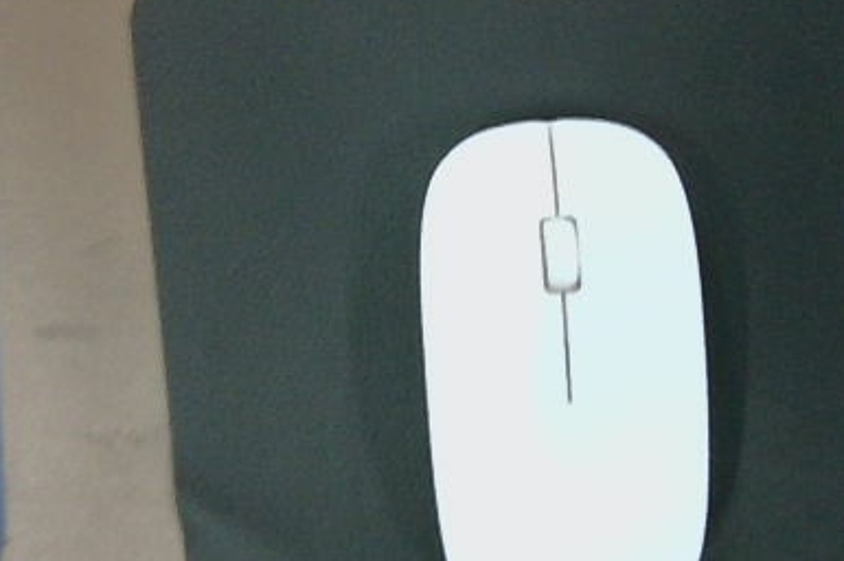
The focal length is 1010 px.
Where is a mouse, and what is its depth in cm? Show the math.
Pixel: (562, 334)
Edge pixels: (426, 380), (704, 364)
Apparent size = sqrt((704 - 426)^2 + (380 - 364)^2) = 278 px
True size ≈ 5.7 cm
Distance from the camera = focal length * true size / apparent size = 1010 * 5.7 / 278 = 20.7 cm
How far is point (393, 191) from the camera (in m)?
0.222
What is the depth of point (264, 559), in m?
0.235
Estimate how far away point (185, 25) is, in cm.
21.4
